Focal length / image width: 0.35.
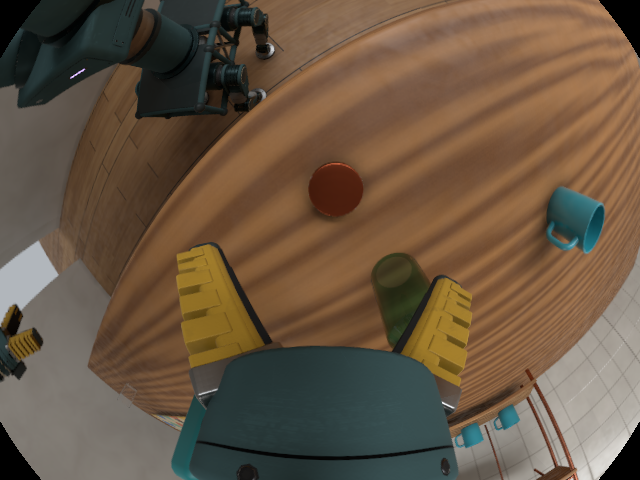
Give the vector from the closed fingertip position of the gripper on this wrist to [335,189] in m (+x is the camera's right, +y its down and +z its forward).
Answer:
(0.012, -0.076, 0.108)

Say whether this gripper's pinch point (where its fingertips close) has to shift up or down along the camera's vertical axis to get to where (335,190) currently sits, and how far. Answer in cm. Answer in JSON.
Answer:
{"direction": "up", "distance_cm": 7.5}

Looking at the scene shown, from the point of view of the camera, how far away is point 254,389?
0.035 metres

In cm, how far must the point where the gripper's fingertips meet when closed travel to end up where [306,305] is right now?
21.1

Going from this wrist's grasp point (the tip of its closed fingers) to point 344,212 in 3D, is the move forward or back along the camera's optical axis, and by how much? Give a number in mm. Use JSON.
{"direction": "forward", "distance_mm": 119}

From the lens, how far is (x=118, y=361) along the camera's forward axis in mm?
508

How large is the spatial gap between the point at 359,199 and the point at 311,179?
5.4 cm

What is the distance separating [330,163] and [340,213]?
0.179 feet

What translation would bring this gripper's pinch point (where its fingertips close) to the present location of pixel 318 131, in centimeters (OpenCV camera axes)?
(-0.6, -13.7, 9.6)

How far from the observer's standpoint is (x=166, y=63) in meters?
0.365

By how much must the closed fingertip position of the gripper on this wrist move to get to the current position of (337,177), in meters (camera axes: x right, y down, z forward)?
(0.013, -0.087, 0.103)

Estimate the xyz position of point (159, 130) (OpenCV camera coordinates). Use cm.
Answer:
(-92.7, -63.2, 93.4)

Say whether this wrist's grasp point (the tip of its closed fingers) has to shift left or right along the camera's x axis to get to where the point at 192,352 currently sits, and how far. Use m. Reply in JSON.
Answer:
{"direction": "left", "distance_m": 0.043}

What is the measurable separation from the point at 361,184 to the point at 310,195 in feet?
0.178

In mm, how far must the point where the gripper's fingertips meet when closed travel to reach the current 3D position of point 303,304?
210

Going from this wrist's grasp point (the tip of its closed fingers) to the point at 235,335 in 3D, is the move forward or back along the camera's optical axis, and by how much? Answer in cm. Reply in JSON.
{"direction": "back", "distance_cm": 5.7}

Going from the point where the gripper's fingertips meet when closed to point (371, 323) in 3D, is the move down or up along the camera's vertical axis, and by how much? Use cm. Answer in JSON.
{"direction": "down", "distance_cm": 10.9}

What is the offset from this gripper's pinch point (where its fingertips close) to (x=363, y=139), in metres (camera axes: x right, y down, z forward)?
(0.042, -0.130, 0.098)

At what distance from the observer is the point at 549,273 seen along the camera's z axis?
0.292 metres

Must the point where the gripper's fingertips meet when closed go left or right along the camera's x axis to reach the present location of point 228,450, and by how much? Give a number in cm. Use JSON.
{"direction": "left", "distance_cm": 2.0}
